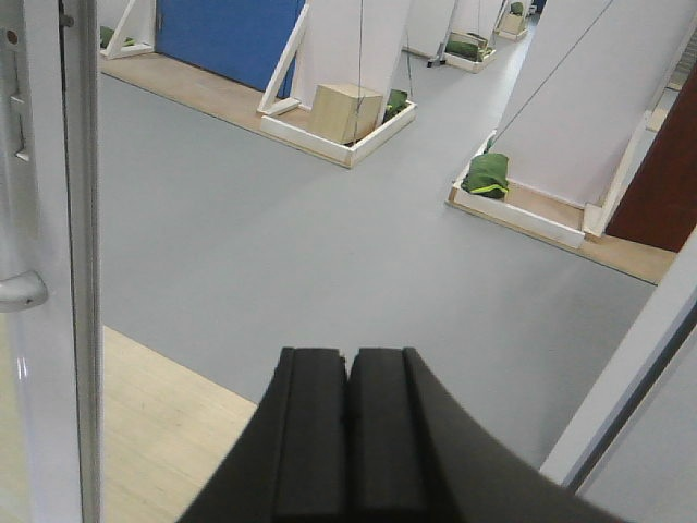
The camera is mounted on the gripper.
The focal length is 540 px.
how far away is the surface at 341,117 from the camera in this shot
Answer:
272.2 cm.
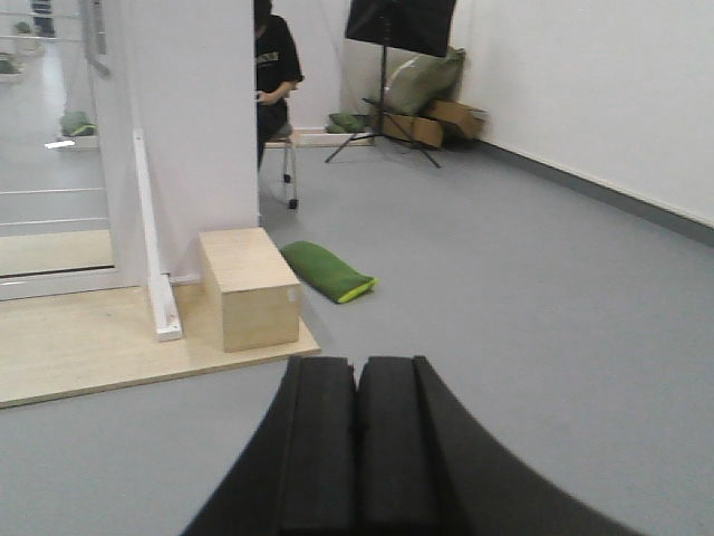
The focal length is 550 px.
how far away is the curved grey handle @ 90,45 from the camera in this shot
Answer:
169.4 cm.
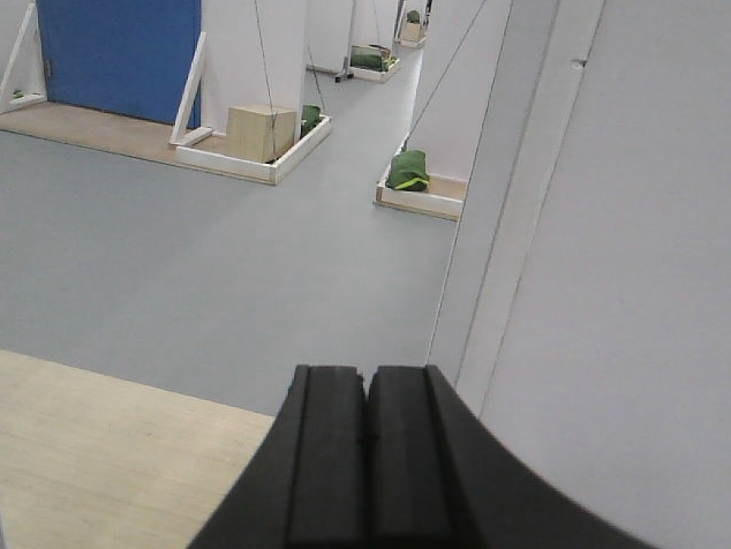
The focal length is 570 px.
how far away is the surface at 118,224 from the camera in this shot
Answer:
230.1 cm.
